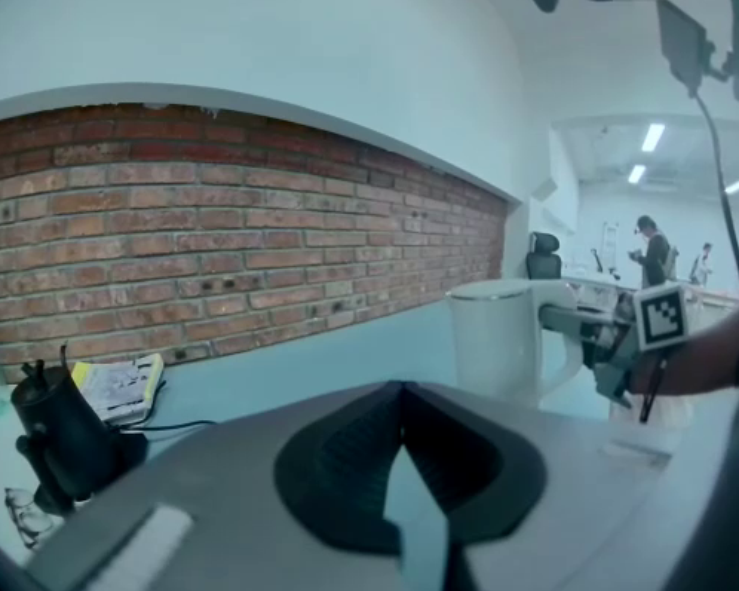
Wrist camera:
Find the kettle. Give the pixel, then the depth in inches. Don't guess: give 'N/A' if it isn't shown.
(496, 336), 10.4 inches
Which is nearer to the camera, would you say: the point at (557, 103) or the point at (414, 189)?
the point at (414, 189)
